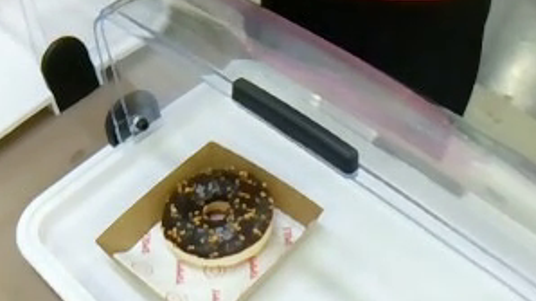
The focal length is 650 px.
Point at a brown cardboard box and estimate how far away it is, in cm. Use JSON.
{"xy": [126, 229], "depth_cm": 53.2}
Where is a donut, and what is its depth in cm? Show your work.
Pixel: (220, 211)
Edges: (162, 218), (272, 218)
Size in the image = 272 - 162 = 110 px
Physical size ≈ 9.2 cm
Distance from the camera = focal length * physical size / size in the image = 650 * 9.2 / 110 = 54.4 cm
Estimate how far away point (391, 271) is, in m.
0.533
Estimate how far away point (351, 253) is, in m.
0.543
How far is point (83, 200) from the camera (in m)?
0.559
